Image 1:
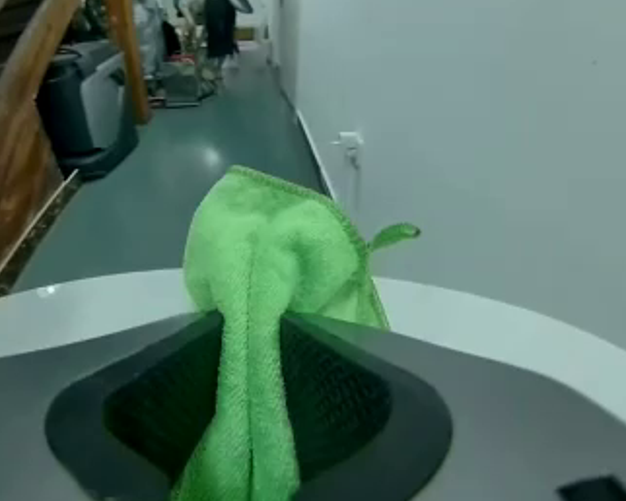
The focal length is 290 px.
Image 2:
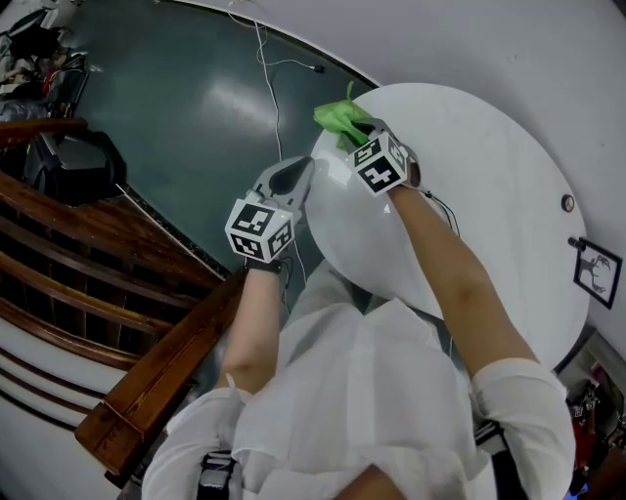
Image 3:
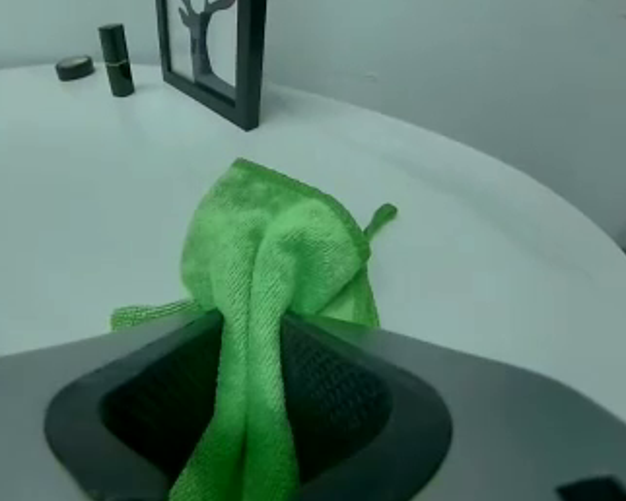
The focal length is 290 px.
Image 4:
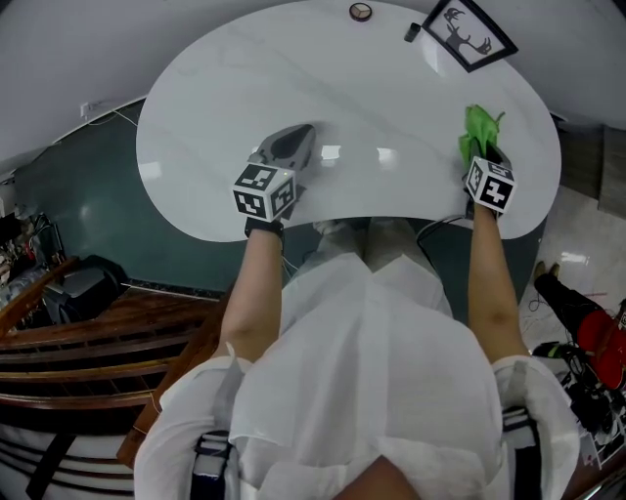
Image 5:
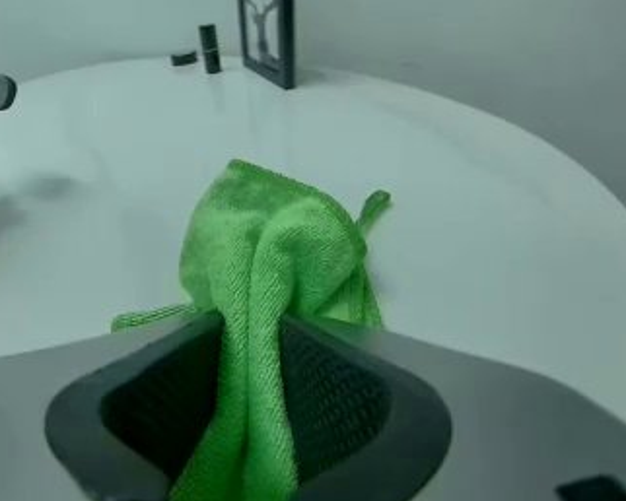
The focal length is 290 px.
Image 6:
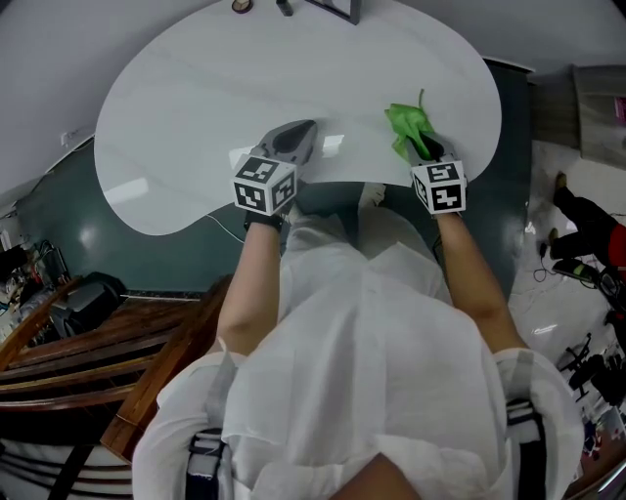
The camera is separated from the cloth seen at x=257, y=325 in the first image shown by 11.4 cm.
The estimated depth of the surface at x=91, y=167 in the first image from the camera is 132.0 cm.
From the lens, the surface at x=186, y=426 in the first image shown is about 9.3 cm away.
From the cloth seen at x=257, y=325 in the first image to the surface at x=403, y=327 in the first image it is 8.7 cm.
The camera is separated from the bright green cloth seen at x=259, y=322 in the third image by 11.4 cm.
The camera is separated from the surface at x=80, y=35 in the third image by 24.9 cm.
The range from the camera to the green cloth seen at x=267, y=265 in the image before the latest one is 12.1 cm.
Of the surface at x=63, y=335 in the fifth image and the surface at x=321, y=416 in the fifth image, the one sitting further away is the surface at x=63, y=335 in the fifth image.
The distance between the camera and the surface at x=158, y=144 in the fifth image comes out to 23.3 cm.
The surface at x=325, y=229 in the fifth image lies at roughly 12.5 cm from the camera.
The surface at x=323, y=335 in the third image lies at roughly 10.2 cm from the camera.
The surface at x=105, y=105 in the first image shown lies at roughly 124.7 cm from the camera.
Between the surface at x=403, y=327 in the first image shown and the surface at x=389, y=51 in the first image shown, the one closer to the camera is the surface at x=403, y=327 in the first image shown.
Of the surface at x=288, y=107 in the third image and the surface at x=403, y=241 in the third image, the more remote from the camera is the surface at x=288, y=107 in the third image.
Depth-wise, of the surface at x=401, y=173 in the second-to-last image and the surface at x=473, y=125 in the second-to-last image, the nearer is the surface at x=401, y=173 in the second-to-last image.
